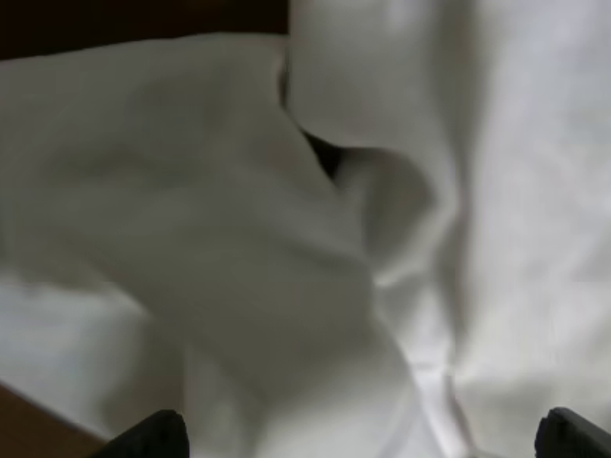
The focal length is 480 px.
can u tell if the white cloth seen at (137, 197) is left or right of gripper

left

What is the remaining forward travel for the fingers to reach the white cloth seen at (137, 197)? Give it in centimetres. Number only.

5.8

